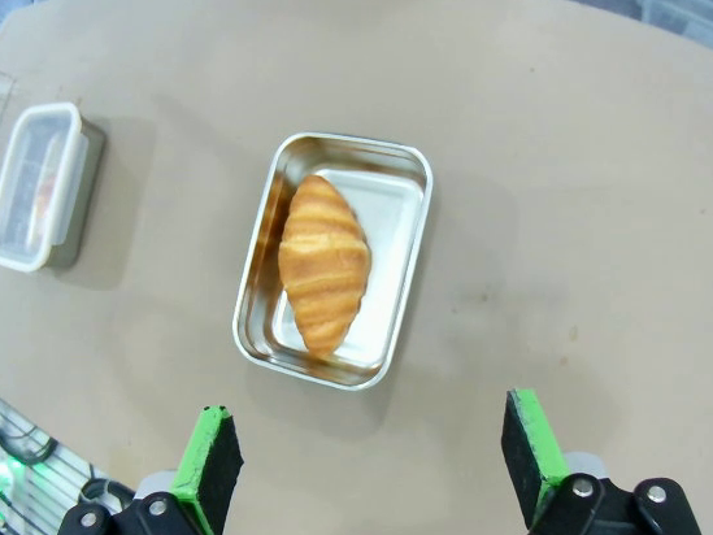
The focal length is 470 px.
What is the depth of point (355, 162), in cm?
38.0
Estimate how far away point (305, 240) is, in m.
0.354
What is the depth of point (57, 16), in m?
0.520
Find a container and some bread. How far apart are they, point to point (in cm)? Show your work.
Container: pixel (47, 174), depth ≈ 49.0 cm
Bread: pixel (325, 252), depth ≈ 35.1 cm
Offset in the image plane ≈ 38.9 cm
Depth offset = 49.0 - 35.1 = 13.9 cm
Total distance = √(offset in the image plane² + depth offset²) = √(38.9² + 13.9²) = 41.3 cm
